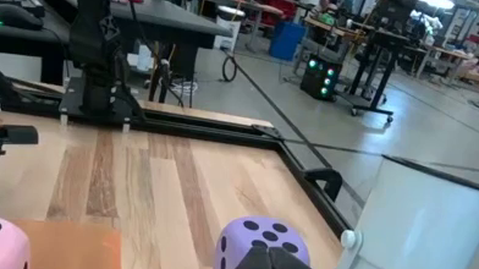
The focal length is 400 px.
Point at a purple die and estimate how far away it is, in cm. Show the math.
Position in the image: (249, 231)
Edges: (215, 257), (298, 234)
Size in pixels = √((298 - 215)² + (257 - 234)²) = 86 px
Real size ≈ 9.1 cm
Depth = focal length × real size / size in pixels = 400 × 9.1 / 86 = 42.3 cm
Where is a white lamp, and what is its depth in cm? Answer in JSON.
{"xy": [413, 241], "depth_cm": 33.9}
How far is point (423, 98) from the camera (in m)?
5.62
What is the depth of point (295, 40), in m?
5.41
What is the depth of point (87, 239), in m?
0.37
